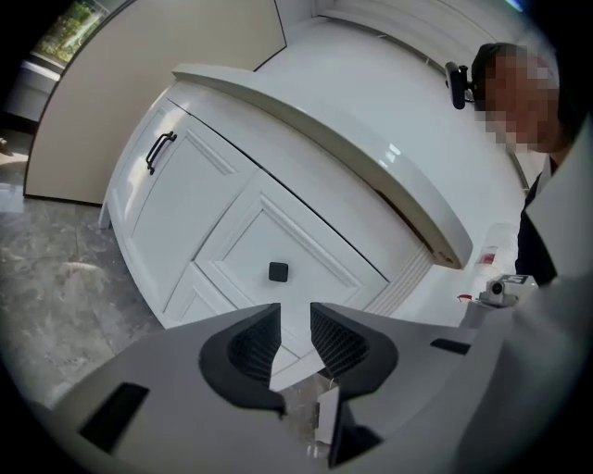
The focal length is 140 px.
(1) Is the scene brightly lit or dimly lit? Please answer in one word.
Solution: Bright
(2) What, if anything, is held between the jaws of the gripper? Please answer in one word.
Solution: Nothing
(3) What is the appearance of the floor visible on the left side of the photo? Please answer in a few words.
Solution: Grey, marbled-looking tiles
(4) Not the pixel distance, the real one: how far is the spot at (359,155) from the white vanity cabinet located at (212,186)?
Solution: My estimate is 9.9 inches.
